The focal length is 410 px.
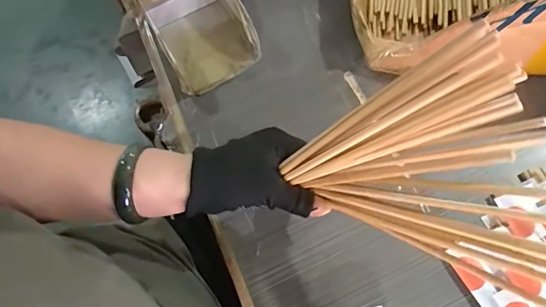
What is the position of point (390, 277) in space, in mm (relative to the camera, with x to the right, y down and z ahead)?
(114, 119, 397)

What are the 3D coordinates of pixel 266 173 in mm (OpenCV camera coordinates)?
(-5, 17, 352)

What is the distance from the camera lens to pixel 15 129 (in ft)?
1.16

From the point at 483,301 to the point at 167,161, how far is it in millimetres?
311

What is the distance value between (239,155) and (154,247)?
0.15 m

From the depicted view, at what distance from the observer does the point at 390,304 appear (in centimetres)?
38.8

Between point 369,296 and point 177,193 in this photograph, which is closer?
point 177,193

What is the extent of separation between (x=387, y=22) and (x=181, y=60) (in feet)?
0.84

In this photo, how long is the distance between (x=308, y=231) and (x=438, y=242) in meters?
0.15

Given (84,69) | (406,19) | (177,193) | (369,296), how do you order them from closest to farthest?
(177,193) < (369,296) < (406,19) < (84,69)

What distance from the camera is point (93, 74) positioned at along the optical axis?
3.996ft

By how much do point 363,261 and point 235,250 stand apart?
127 mm

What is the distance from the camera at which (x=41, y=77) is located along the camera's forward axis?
3.992ft

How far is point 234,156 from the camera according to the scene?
14.03 inches

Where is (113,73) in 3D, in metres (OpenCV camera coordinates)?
(-0.460, -0.232, 1.216)

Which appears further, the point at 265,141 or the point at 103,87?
the point at 103,87

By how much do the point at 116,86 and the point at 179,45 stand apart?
787mm

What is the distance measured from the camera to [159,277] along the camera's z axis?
1.287 ft

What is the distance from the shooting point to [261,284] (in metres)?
0.40

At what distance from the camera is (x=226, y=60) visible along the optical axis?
0.50 m

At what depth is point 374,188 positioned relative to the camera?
0.32 metres

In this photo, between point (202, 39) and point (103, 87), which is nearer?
point (202, 39)

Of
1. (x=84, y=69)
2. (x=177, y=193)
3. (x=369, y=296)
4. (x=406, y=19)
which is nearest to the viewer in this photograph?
(x=177, y=193)
